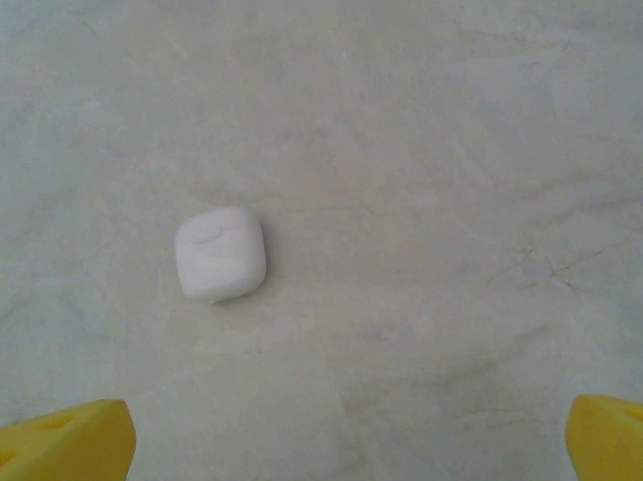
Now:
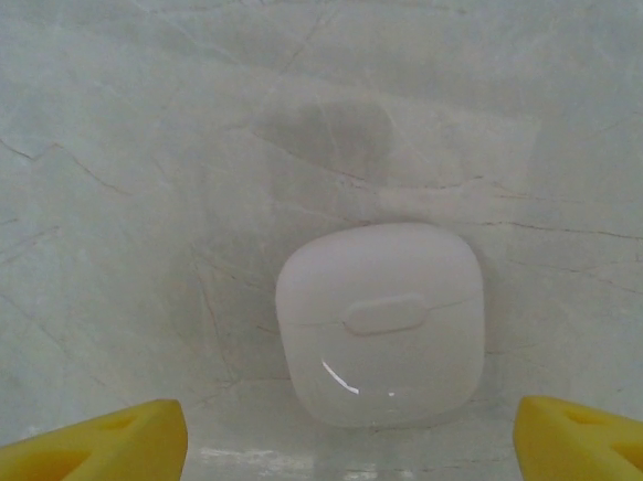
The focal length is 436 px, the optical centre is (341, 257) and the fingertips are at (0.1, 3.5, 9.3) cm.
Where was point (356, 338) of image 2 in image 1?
[195, 245]
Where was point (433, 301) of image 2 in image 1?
[224, 225]
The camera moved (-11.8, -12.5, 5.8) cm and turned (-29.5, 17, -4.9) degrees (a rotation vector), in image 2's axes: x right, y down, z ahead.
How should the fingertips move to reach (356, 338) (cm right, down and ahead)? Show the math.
In image 1: (195, 245)
Lens distortion: small
Corrected for the turn = (195, 245) rotated by (29.5, -17, 4.9) degrees = (-8, -62)
Parallax in y = -62 − 338 = -400 px
Pixels from centre = -62 − 257 = -319 px
Depth = (focal length × move down − pixels from centre × move ahead) ÷ parallax = (436 × (-12.5) − (-319) × 5.8) ÷ (-400) = (-5450 − (-1850.2)) ÷ (-400) = -3599.8 ÷ (-400) = 9.0 cm
Right of the camera = (x − centre x) × depth ÷ focal length = (356 − 341) × 9.0 ÷ 436 = 0.3 cm
Down from the camera = (y − centre y) × depth ÷ focal length = (338 − 257) × 9.0 ÷ 436 = 1.7 cm
Offset = (right, down, depth) − fingertips = (0.3, 1.7, 9.0) − (0.1, 3.5, 9.3) = (0.2, -1.8, -0.3) cm
Between the fingers? maybe
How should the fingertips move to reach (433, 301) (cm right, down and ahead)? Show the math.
In image 1: (224, 225)
Lens distortion: small
Corrected for the turn = (224, 225) rotated by (29.5, -17, 4.9) degrees = (34, -87)
Parallax in x = 34 − 433 = -399 px
Pixels from centre = 34 − 341 = -307 px
Depth = (focal length × move right − pixels from centre × move ahead) ÷ parallax = (436 × (-11.8) − (-307) × 5.8) ÷ (-399) = (-5144.8 − (-1780.6)) ÷ (-399) = -3364.2 ÷ (-399) = 8.4 cm
Right of the camera = (x − centre x) × depth ÷ focal length = (433 − 341) × 8.4 ÷ 436 = 1.8 cm
Down from the camera = (y − centre y) × depth ÷ focal length = (301 − 257) × 8.4 ÷ 436 = 0.8 cm
Offset = (right, down, depth) − fingertips = (1.8, 0.8, 8.4) − (0.1, 3.5, 9.3) = (1.7, -2.7, -0.9) cm
Between the fingers? no
